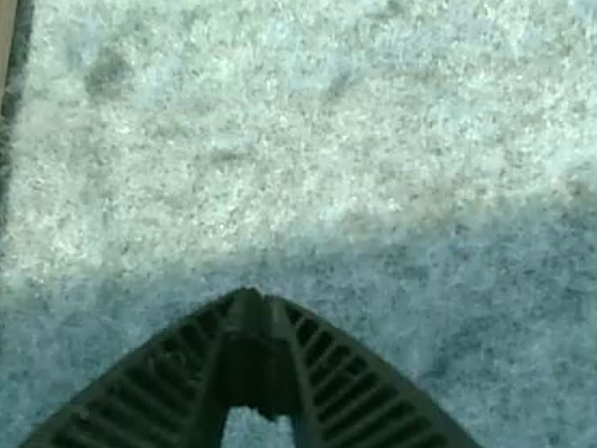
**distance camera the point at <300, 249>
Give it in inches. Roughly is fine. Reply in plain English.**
In this image, the depth of the point at <300, 249> is roughly 6 inches.

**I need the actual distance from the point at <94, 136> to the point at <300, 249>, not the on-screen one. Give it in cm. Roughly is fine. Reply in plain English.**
Taking depth into account, the point at <94, 136> and the point at <300, 249> are 5 centimeters apart.

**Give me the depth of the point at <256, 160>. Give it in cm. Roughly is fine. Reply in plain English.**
The distance between the lens and the point at <256, 160> is 16 centimeters.

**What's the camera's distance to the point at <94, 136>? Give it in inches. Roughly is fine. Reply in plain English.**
The point at <94, 136> appears at a camera distance of 6 inches.

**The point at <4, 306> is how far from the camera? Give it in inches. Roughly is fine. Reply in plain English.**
From the viewpoint of this photo, the point at <4, 306> is 6 inches away.

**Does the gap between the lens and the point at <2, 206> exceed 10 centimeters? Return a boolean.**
true

